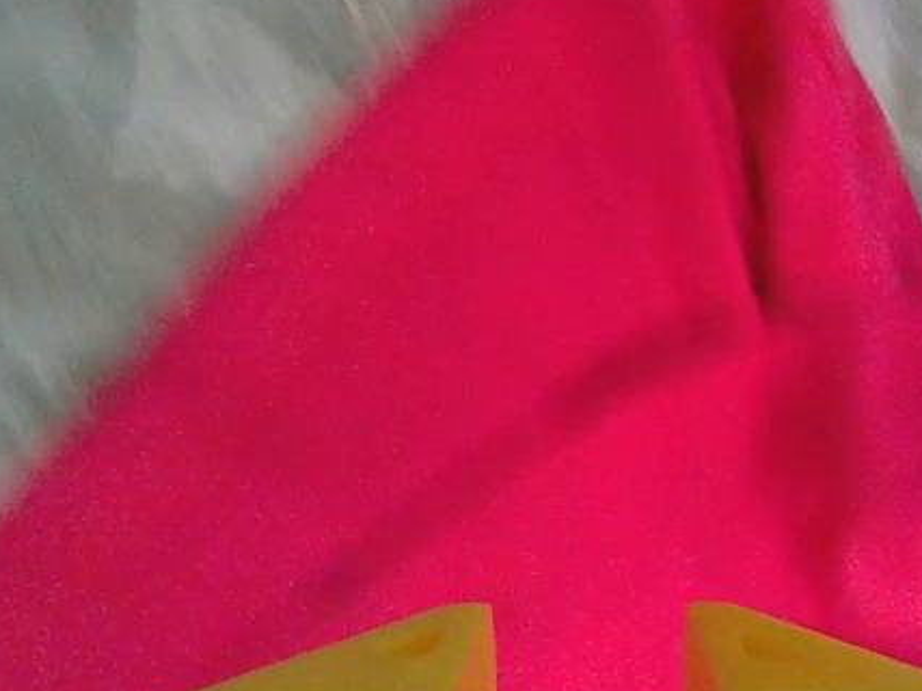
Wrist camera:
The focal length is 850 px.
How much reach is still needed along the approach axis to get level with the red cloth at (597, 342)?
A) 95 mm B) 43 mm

A

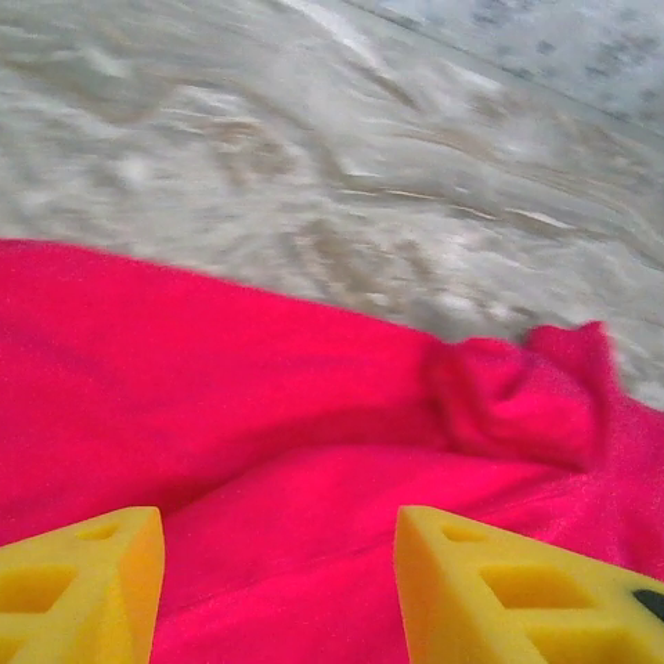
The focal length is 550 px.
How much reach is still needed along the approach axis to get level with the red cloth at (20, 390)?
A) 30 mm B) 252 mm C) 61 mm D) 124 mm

D

